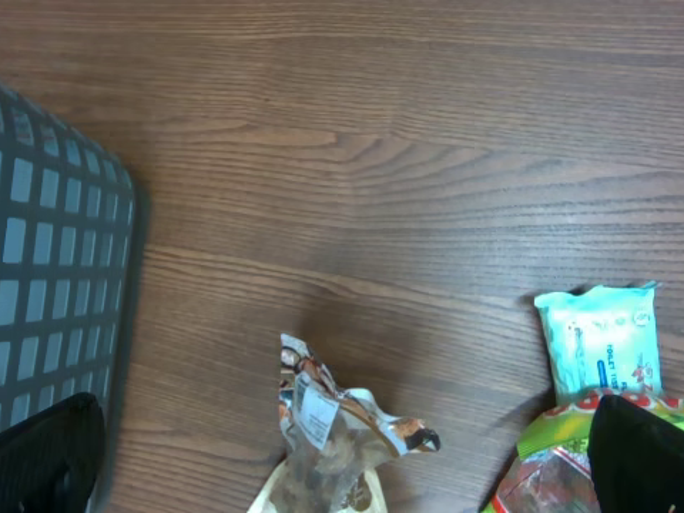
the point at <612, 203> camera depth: 0.361 m
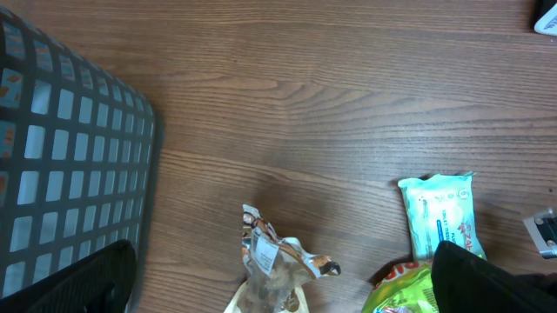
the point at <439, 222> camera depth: 0.326 m
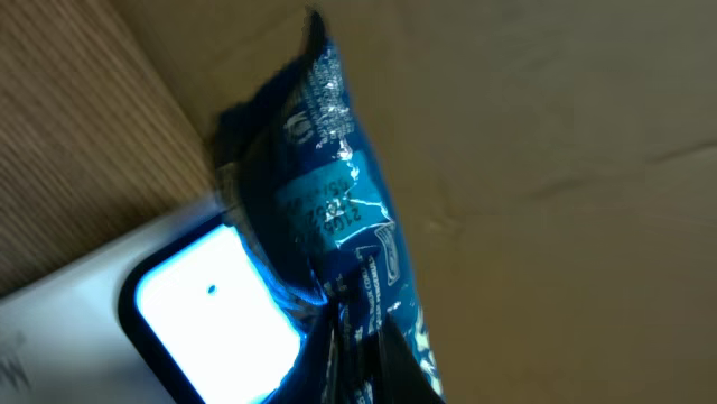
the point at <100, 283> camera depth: 0.105 m
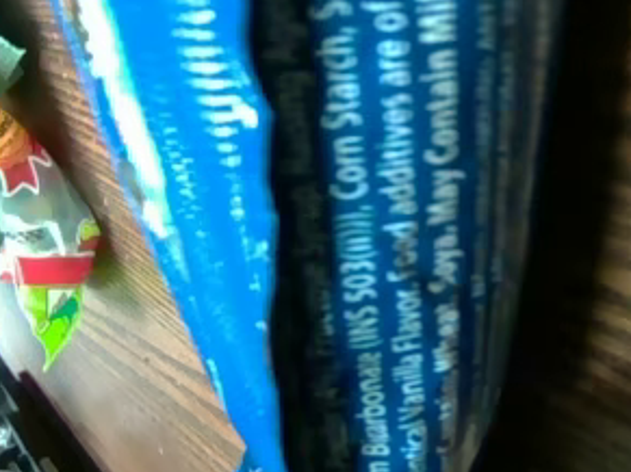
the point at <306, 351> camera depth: 0.061 m
